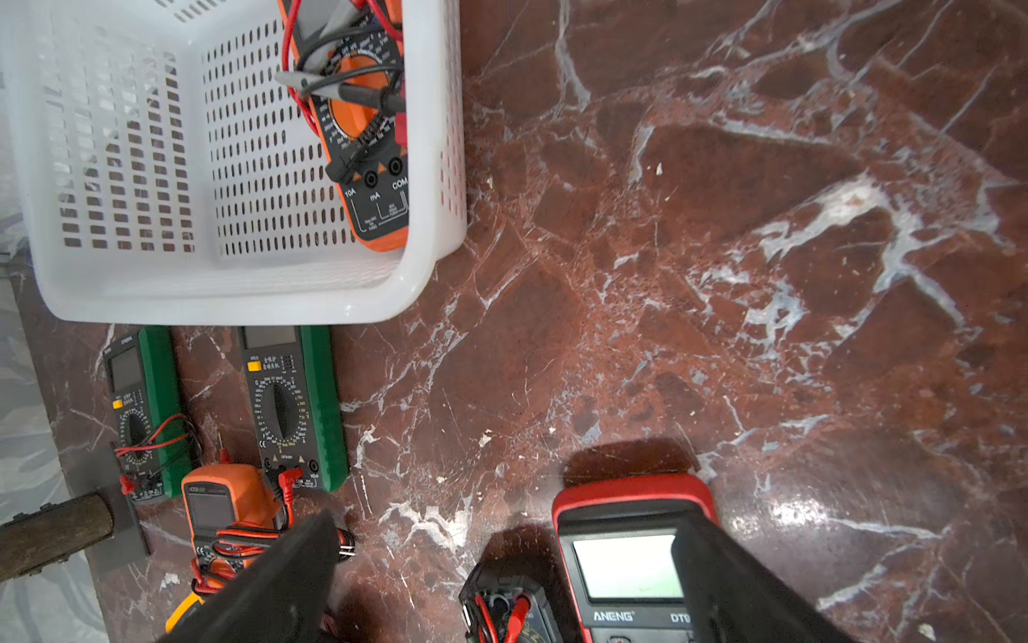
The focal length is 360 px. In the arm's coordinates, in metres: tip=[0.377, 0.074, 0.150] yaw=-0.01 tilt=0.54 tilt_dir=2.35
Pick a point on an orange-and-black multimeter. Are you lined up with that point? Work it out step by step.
Orange-and-black multimeter: pixel (355, 122)
Where the gripper would land: (592, 389)
Offset right in the picture ≈ -0.133 m
Offset up in the picture ≈ 0.149 m
Picture right, in the arm's axes = (cos(yaw), sin(yaw)) = (cos(-0.01), sin(-0.01)) = (1.000, -0.010)
Picture up, in the arm's axes = (-sin(yaw), cos(yaw)) = (0.010, 1.000)
Move = offset right × picture right + offset up × picture up = -0.133 × (1.000, -0.010) + 0.149 × (0.010, 1.000) = (-0.132, 0.150) m
Goal = tip + move = (0.377, 0.074) + (-0.132, 0.150) = (0.245, 0.224) m
Distance to move = √((-0.132)² + 0.150²) = 0.200 m
Lined up (within 0.02 m)? 0.200 ≥ 0.02, so no
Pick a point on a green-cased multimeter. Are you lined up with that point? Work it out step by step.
Green-cased multimeter: pixel (289, 406)
Where the gripper would land: (592, 389)
Offset right in the picture ≈ -0.238 m
Offset up in the picture ≈ -0.033 m
Picture right, in the arm's axes = (cos(yaw), sin(yaw)) = (cos(-0.01), sin(-0.01)) = (1.000, -0.010)
Picture up, in the arm's axes = (-sin(yaw), cos(yaw)) = (0.010, 1.000)
Move = offset right × picture right + offset up × picture up = -0.238 × (1.000, -0.010) + (-0.033) × (0.010, 1.000) = (-0.238, -0.031) m
Goal = tip + move = (0.377, 0.074) + (-0.238, -0.031) = (0.139, 0.043) m
Distance to move = √((-0.238)² + (-0.031)²) = 0.240 m
Lined up (within 0.02 m)? 0.240 ≥ 0.02, so no
